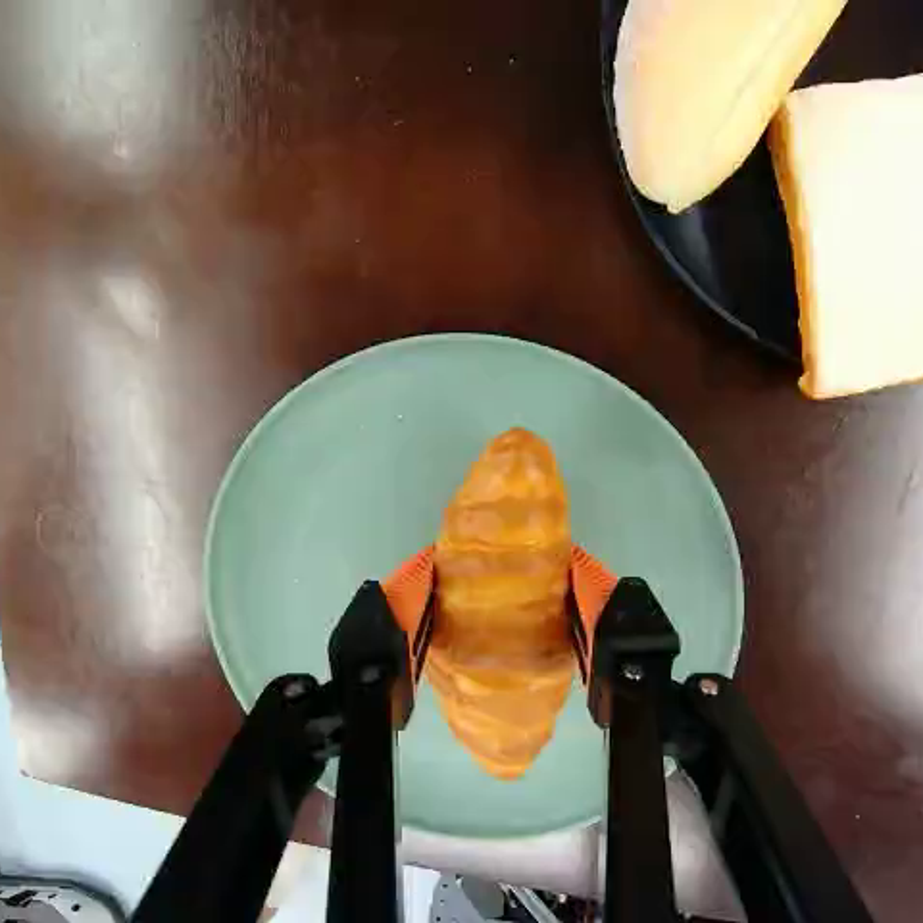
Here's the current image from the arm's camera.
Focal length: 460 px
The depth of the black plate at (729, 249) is 190 millimeters.
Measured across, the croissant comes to 45 millimeters.
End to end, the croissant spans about 133 millimeters.
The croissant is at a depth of 161 millimeters.
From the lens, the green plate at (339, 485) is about 226 millimeters away.
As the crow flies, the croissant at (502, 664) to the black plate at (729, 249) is 189 millimeters.
